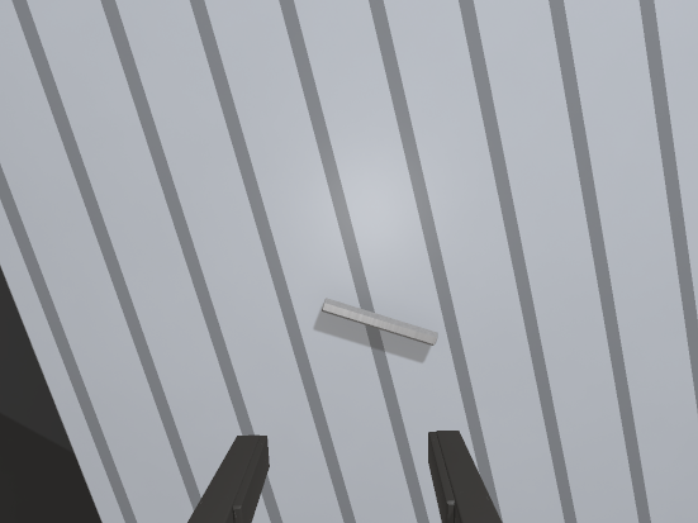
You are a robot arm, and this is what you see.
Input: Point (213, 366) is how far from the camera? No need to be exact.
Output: 10 in, roughly.
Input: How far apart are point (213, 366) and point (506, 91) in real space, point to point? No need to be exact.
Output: About 8 in, straight-line.
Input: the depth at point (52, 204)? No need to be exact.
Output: It's about 9 in away.
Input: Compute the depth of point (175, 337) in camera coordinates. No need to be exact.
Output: I'd estimate 10 in.
